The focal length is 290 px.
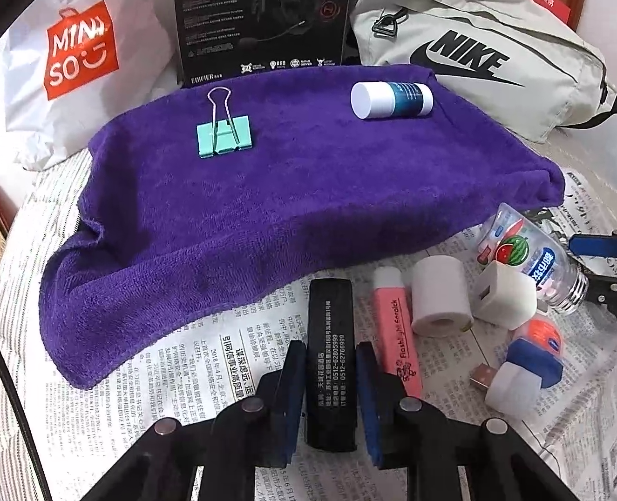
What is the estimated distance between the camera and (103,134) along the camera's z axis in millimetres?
192

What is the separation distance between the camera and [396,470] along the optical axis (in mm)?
89

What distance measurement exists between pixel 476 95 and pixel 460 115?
10.0cm

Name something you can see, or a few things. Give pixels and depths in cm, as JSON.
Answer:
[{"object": "purple terry towel", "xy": [288, 197], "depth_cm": 17.8}, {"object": "mint binder clip", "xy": [224, 133], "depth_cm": 20.4}, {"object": "flat black rectangular bar", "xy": [331, 364], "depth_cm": 10.8}, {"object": "newspaper", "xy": [221, 373], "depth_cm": 11.8}]

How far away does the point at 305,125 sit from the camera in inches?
9.17

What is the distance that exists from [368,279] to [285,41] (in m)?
0.327

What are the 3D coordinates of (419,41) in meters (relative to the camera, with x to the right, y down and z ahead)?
(0.133, -0.273, 0.272)

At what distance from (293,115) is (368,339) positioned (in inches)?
8.24

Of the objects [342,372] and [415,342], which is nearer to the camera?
[342,372]

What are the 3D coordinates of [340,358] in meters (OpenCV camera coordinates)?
(0.013, 0.044, 0.109)

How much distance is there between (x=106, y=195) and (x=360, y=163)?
18.0cm

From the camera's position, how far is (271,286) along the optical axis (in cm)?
13.6

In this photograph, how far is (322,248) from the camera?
0.133 m

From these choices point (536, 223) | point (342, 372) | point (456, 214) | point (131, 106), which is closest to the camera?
point (342, 372)

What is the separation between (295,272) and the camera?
137 mm

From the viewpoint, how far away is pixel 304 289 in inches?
5.68

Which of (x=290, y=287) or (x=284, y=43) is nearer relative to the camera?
(x=290, y=287)

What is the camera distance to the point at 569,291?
117mm
